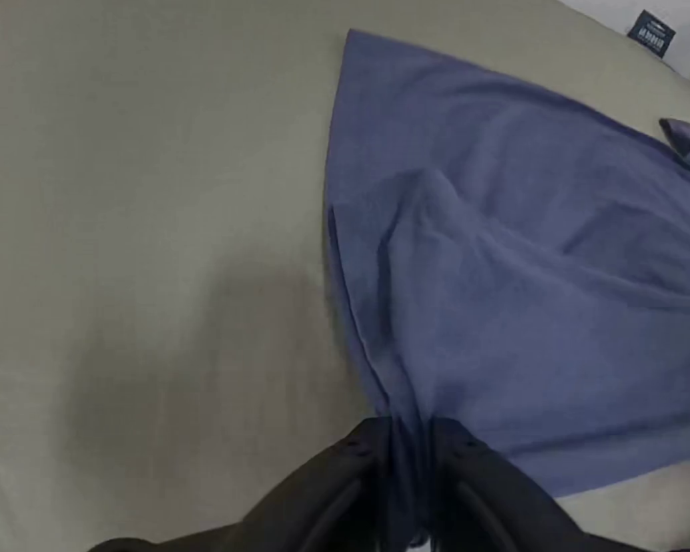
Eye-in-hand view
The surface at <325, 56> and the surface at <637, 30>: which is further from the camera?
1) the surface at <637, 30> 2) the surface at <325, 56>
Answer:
1)
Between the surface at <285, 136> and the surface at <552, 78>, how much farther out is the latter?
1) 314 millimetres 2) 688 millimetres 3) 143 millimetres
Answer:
3)
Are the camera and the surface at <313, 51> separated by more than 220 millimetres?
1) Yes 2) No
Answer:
1)
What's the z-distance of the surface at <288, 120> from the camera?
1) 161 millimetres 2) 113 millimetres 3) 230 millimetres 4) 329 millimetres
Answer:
3)
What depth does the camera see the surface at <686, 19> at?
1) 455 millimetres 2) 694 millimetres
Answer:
2)
